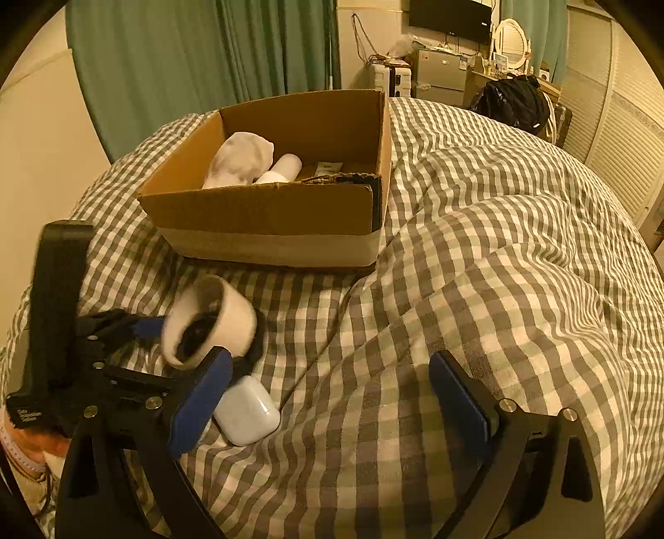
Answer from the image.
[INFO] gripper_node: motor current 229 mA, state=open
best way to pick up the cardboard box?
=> Grip one of its upright side walls.
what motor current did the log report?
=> 229 mA
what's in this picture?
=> A gripper's view of a bed with a checkered cover, with an open cardboard box, a roll of tape and a small white case on it, and a bedroom behind.
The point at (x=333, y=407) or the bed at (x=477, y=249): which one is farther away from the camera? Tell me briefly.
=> The bed at (x=477, y=249) is the farther one.
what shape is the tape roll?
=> It's a ring with a hollow centre.
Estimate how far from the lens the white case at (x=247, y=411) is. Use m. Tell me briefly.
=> It's about 0.155 meters away.
